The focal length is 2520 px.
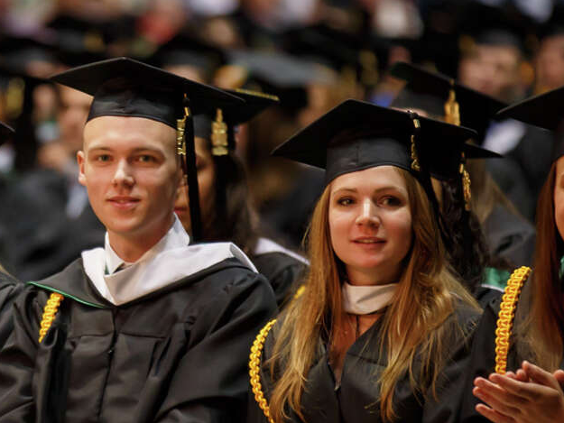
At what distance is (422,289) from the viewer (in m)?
7.12

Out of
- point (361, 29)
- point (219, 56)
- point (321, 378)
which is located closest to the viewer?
point (321, 378)

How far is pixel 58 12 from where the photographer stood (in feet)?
78.9

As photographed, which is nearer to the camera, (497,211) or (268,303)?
(268,303)

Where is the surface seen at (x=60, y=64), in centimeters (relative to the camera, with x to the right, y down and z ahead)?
(-143, -95, 1628)

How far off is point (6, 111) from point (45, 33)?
3.81 meters

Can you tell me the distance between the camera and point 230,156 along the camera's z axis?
9.18 m

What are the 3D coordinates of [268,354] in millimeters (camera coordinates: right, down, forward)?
(-39, 413, 7242)

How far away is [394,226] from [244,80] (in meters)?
5.61

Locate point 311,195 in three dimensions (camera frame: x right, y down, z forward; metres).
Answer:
(0.17, -0.09, 14.28)

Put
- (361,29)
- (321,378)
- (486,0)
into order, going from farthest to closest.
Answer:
(486,0) → (361,29) → (321,378)

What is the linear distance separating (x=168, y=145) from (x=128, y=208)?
0.27m

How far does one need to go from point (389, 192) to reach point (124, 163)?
2.85 ft

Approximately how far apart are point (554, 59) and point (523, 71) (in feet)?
1.88

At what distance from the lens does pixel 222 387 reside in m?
7.20

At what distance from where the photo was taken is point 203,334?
7383mm

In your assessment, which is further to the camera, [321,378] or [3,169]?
[3,169]

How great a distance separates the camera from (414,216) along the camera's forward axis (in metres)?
7.20

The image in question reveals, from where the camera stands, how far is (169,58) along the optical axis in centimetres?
1437

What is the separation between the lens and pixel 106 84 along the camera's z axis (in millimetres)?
7818

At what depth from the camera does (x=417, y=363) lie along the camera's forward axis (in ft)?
22.5

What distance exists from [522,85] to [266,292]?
751 centimetres

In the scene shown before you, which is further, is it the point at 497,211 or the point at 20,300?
the point at 497,211
